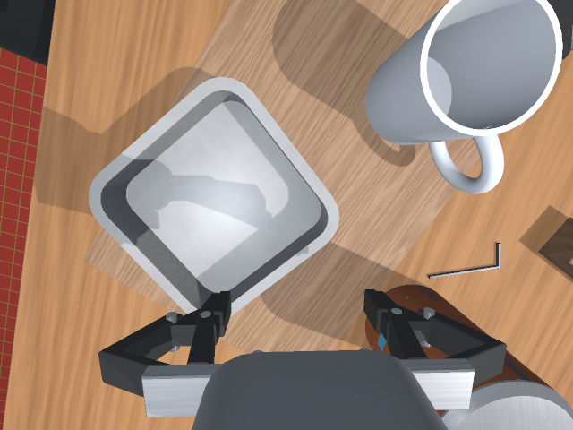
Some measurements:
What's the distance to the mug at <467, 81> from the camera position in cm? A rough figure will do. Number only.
18
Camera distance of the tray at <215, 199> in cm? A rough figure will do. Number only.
21
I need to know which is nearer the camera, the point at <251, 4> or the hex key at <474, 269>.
point at <251, 4>
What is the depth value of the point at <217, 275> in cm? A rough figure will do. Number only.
22
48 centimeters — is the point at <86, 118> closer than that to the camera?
Yep
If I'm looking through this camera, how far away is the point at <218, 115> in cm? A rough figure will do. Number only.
20
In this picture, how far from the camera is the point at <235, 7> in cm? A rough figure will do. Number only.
19
